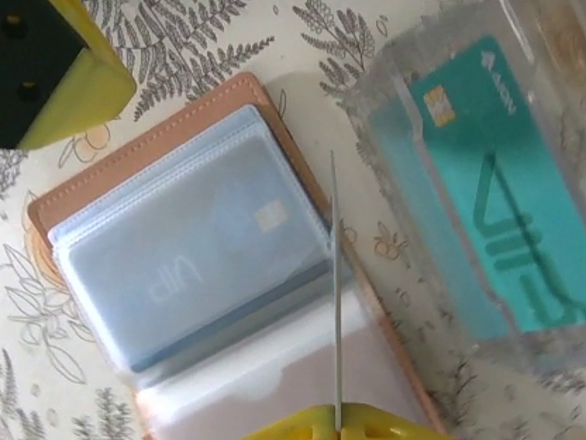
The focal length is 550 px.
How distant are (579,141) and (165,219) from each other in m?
0.15

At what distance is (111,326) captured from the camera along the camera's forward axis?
20.6 centimetres

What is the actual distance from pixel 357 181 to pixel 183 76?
0.251 ft

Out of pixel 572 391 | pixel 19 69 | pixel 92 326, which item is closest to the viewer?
pixel 19 69

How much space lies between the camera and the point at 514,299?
0.549 ft

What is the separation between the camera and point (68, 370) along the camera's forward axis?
229 millimetres

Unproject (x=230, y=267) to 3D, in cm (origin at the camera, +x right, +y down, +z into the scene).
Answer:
(-2.2, 1.7, 19.7)

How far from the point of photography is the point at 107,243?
206 mm

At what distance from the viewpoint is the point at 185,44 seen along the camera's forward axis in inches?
8.27

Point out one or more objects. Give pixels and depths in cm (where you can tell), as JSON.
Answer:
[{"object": "thin credit card", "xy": [335, 294]}, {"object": "teal credit card", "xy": [517, 188], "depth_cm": 15.3}, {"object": "holder", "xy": [88, 188], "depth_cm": 21.4}, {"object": "blue credit card", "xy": [193, 258], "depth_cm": 19.9}]

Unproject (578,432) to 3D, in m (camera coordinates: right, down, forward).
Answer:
(0.102, 0.076, 0.189)

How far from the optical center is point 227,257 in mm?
197

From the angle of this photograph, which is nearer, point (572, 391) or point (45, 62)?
point (45, 62)

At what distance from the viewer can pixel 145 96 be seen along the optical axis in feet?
0.70

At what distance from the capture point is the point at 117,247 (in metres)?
0.20

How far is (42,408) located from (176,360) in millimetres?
72

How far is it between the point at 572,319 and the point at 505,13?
0.09 m

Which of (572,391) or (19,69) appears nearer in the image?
(19,69)
